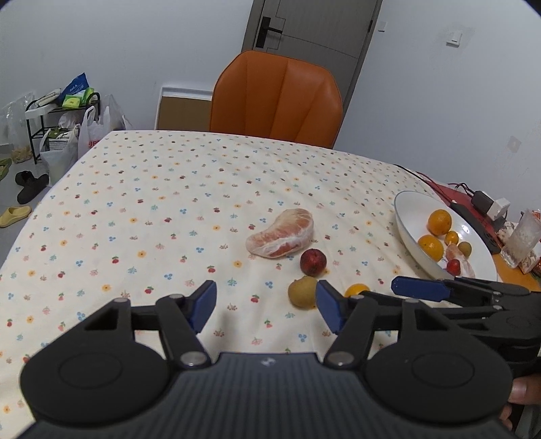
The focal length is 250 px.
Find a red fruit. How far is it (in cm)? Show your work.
Pixel: (313, 262)
Endpoints: (299, 262), (326, 262)
Size in pixels = 326 - 299 = 27 px
True size ≈ 2.6 cm
Depth = focal length · true size / size in pixels = 250 · 2.6 / 27 = 24.1 cm
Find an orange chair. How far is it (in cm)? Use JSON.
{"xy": [276, 95], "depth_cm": 87.5}
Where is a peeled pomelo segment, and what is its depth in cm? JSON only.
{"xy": [281, 233], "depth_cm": 24.8}
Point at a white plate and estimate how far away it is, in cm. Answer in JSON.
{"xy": [411, 216], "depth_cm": 34.8}
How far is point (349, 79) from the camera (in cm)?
162.7
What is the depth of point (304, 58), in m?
1.49
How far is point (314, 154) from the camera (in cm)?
46.8
